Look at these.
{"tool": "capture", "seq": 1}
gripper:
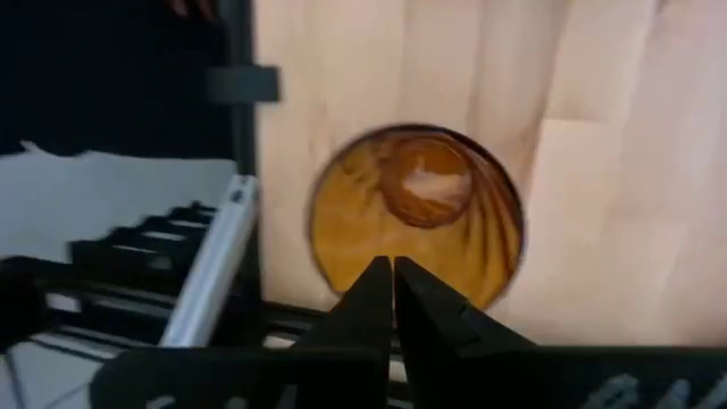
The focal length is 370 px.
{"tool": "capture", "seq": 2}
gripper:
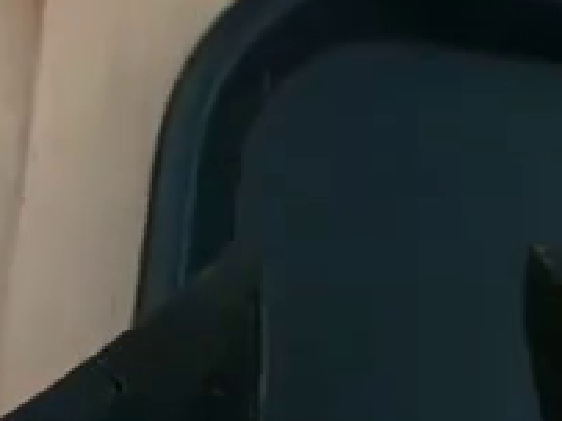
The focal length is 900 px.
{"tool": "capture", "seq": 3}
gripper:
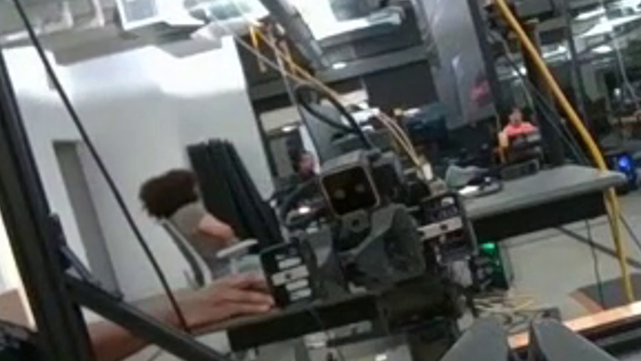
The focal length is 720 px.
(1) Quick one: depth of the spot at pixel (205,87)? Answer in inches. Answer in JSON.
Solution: {"result_in": 210.1}
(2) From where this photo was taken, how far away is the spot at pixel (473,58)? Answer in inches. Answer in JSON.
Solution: {"result_in": 51.2}
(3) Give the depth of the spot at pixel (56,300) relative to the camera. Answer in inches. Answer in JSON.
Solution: {"result_in": 30.4}
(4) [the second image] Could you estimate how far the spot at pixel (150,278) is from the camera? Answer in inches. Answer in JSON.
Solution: {"result_in": 7.7}
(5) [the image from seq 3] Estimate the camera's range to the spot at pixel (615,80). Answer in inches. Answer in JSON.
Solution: {"result_in": 207.5}
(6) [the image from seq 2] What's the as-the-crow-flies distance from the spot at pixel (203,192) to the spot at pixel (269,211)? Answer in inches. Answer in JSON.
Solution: {"result_in": 0.9}
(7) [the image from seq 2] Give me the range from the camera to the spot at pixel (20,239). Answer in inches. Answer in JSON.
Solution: {"result_in": 8.2}
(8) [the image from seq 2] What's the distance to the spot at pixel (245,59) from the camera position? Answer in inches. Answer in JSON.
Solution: {"result_in": 8.3}
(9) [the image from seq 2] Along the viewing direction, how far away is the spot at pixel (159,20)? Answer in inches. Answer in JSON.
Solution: {"result_in": 9.0}
